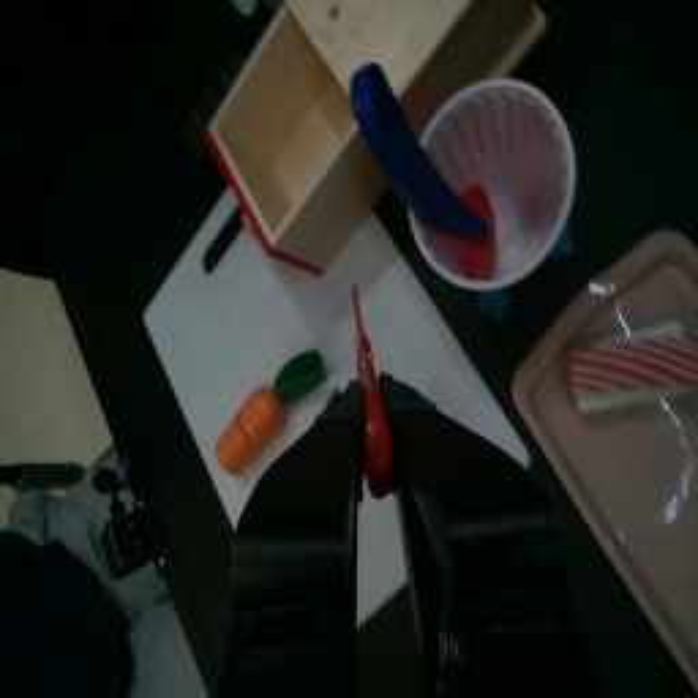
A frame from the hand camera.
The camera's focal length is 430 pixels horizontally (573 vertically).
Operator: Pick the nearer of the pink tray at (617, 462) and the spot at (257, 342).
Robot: The pink tray at (617, 462)
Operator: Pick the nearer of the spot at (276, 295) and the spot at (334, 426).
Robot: The spot at (334, 426)
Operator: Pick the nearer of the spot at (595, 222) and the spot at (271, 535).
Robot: The spot at (271, 535)
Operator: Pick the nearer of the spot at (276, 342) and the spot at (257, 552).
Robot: The spot at (257, 552)
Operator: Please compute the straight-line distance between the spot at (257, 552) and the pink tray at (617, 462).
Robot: Approximately 35.0 cm
